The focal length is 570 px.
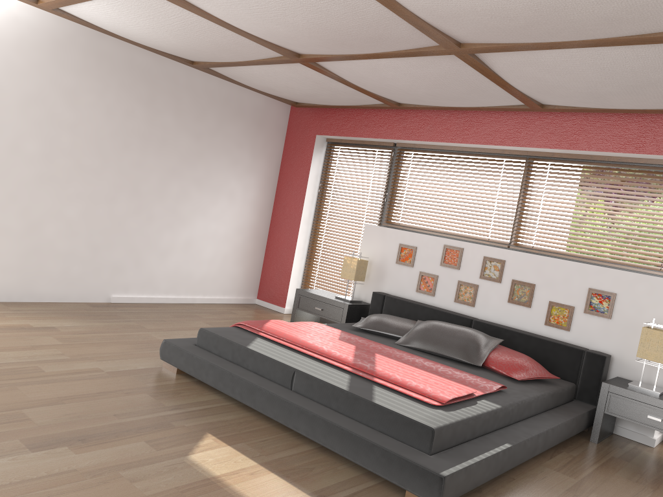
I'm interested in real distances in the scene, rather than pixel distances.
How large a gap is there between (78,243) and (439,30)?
12.1 ft

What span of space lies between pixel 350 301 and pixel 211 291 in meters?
1.79

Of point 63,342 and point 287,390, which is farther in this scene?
point 63,342

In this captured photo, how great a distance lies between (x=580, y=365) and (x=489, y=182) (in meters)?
1.89

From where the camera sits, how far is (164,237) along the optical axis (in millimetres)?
5900

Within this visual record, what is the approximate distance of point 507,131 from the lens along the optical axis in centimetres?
510

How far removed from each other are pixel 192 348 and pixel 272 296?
10.1 feet

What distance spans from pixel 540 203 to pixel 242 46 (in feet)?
9.33

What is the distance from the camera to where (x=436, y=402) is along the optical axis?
3.05 metres

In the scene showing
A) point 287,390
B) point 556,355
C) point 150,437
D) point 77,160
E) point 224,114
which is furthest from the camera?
point 224,114

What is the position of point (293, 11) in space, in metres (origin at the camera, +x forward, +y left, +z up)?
(3.31, 0.22, 1.37)

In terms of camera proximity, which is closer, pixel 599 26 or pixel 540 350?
pixel 599 26

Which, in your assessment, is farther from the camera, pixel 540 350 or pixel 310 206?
pixel 310 206

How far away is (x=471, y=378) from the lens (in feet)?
12.0

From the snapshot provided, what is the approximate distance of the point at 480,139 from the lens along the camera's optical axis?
17.3ft

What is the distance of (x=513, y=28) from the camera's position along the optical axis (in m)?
3.01

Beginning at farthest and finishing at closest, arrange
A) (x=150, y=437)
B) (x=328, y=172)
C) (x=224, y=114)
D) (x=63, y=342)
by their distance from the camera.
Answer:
(x=328, y=172)
(x=224, y=114)
(x=63, y=342)
(x=150, y=437)

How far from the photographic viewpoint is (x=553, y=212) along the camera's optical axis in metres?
4.97

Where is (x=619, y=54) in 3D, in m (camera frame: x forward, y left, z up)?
(3.15, -1.58, 1.06)

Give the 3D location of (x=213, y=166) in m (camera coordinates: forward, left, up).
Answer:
(6.20, 1.28, 0.88)

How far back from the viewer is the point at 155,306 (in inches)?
228

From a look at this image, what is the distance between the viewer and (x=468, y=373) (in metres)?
3.76

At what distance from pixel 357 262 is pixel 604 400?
8.12 ft
